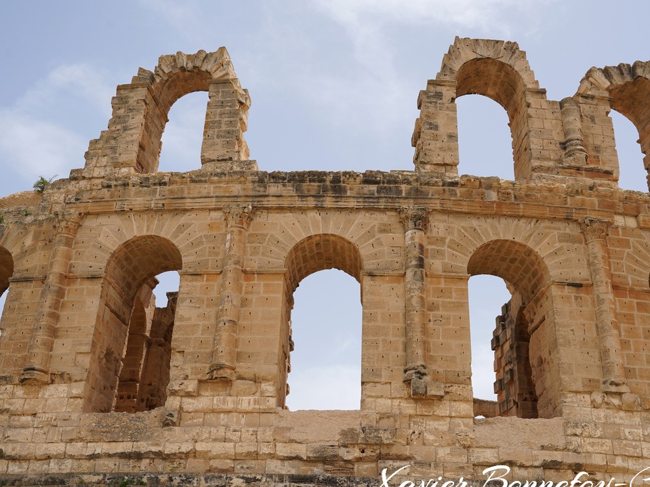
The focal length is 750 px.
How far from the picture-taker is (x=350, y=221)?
13.1m

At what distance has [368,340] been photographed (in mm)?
12116

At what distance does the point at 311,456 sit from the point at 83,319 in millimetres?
4537

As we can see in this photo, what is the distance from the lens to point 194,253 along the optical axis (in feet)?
42.8

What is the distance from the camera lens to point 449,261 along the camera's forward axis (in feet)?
41.9

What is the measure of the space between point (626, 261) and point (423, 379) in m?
4.41

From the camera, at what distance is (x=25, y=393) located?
478 inches

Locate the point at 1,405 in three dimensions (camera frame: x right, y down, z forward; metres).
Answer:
(-5.15, 2.58, 12.08)

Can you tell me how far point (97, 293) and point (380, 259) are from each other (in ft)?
15.9

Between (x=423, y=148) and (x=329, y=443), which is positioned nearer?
(x=329, y=443)

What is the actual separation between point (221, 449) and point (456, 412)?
3.63 m

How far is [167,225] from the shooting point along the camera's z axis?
43.9ft

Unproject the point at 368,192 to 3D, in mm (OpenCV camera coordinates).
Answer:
(773, -916, 13325)

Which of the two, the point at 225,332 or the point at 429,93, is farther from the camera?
the point at 429,93

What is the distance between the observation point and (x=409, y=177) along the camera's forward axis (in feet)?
44.2

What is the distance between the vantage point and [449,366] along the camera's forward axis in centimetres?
1193

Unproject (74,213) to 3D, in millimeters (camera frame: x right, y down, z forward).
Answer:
(-4479, -547, 13568)

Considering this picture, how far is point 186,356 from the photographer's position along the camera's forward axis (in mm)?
12180

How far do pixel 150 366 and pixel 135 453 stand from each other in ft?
20.0

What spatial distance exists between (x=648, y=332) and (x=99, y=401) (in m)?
9.29
